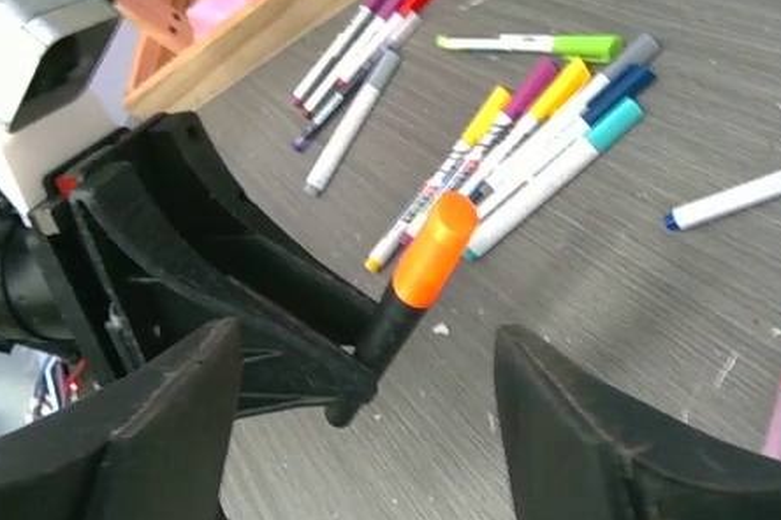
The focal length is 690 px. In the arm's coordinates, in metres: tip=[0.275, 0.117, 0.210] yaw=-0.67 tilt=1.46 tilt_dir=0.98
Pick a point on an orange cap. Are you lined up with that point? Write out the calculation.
Orange cap: at (430, 260)
Going straight down, the gripper lands at: (665, 498)
Offset right in the picture ~ -0.017 m
Offset up in the picture ~ 0.050 m
Picture right, in the arm's axes = (cos(yaw), sin(yaw)) = (cos(-0.67), sin(-0.67)) = (0.784, -0.621)
Picture up, in the arm's axes = (-sin(yaw), cos(yaw)) = (0.621, 0.784)
Move = offset right * picture right + offset up * picture up = -0.017 * (0.784, -0.621) + 0.050 * (0.621, 0.784) = (0.018, 0.050) m
Goal = tip + move = (0.275, 0.117) + (0.018, 0.050) = (0.293, 0.167) m
Distance to move = sqrt(0.018**2 + 0.050**2) = 0.053 m
Lined up (within 0.02 m)? 0.053 >= 0.02, so no
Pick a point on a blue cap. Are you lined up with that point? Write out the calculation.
Blue cap: at (625, 113)
Going straight down, the gripper lands at: (665, 498)
Offset right in the picture ~ 0.026 m (measured in the arm's xy plane; from this camera angle, the point appears left of the landing spot)
Offset up in the picture ~ 0.186 m
Picture right, in the arm's axes = (cos(yaw), sin(yaw)) = (cos(-0.67), sin(-0.67)) = (0.784, -0.621)
Picture up, in the arm's axes = (-sin(yaw), cos(yaw)) = (0.621, 0.784)
Move = offset right * picture right + offset up * picture up = 0.026 * (0.784, -0.621) + 0.186 * (0.621, 0.784) = (0.136, 0.130) m
Goal = tip + move = (0.275, 0.117) + (0.136, 0.130) = (0.411, 0.247) m
Distance to move = sqrt(0.136**2 + 0.130**2) = 0.188 m
Lined up (within 0.02 m)? 0.188 >= 0.02, so no
